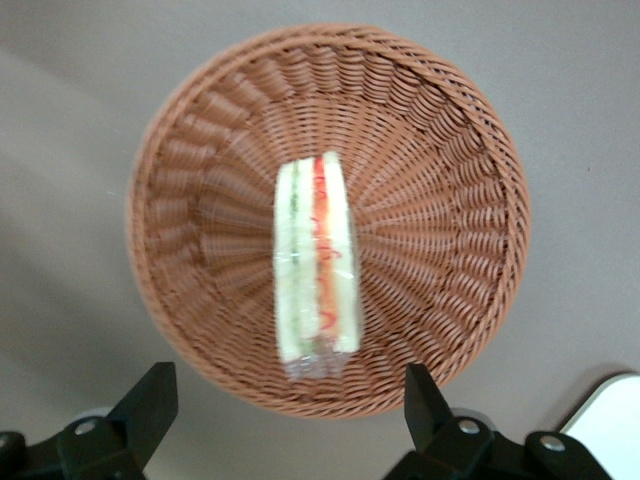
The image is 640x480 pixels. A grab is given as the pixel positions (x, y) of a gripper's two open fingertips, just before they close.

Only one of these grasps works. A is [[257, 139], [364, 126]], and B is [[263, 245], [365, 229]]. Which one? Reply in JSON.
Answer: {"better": "B", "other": "misses"}

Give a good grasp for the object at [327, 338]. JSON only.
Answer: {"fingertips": [[256, 289], [381, 279]]}

